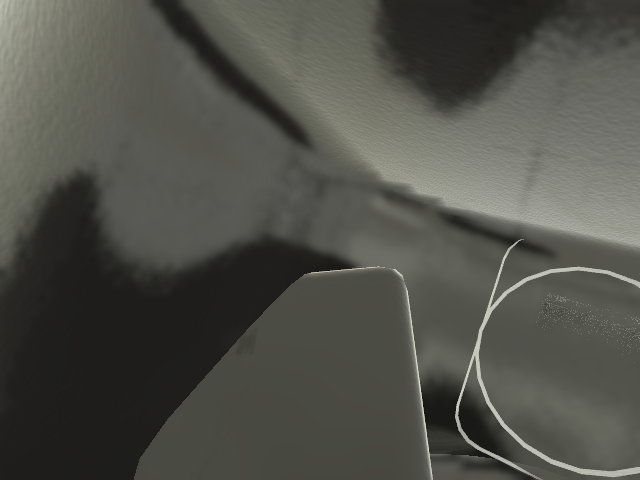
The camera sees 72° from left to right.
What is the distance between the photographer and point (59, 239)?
0.029 m

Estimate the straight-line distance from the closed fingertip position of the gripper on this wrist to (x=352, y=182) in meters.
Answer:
0.098

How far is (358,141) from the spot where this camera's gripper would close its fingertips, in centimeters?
10.9

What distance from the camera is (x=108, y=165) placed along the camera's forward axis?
0.032 m

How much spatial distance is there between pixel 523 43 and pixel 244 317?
0.039 metres

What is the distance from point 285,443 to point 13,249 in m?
0.028

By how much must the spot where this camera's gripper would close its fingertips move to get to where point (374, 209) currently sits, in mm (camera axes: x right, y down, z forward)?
(0, 16, -94)

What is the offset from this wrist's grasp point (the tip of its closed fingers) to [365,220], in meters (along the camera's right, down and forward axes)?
(-0.001, 0.017, -0.094)

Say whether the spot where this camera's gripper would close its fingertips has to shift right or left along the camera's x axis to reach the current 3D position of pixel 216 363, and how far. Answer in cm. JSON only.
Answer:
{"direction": "left", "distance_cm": 1.9}

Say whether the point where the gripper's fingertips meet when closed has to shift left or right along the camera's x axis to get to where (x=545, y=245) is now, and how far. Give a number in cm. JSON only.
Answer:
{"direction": "right", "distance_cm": 2.2}

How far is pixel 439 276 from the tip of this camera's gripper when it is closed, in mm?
97

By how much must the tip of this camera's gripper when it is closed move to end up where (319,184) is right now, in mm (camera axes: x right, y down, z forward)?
(-8, 13, -101)

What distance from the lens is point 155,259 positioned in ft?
0.126

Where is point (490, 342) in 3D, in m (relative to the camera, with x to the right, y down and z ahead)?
(0.023, 0.014, 0.060)

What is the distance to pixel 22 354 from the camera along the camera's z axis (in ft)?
0.097

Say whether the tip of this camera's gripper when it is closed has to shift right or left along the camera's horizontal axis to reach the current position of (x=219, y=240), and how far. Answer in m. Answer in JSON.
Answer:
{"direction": "left", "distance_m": 0.018}

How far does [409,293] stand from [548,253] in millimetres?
19
